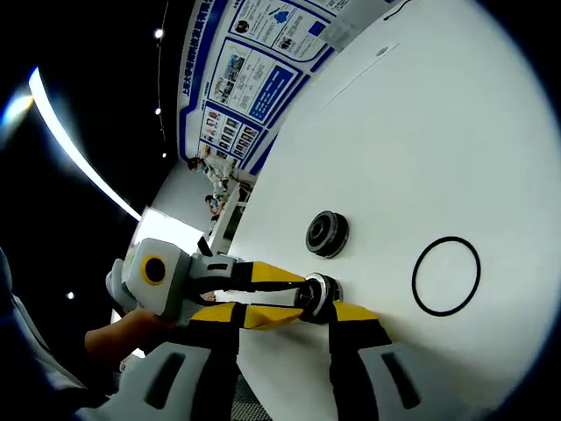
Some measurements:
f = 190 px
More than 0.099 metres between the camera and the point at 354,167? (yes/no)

Yes

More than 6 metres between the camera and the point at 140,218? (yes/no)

No

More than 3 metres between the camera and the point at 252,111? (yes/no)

No

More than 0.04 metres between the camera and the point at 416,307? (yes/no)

Yes

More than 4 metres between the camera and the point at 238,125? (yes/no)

No

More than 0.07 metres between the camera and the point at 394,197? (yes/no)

Yes

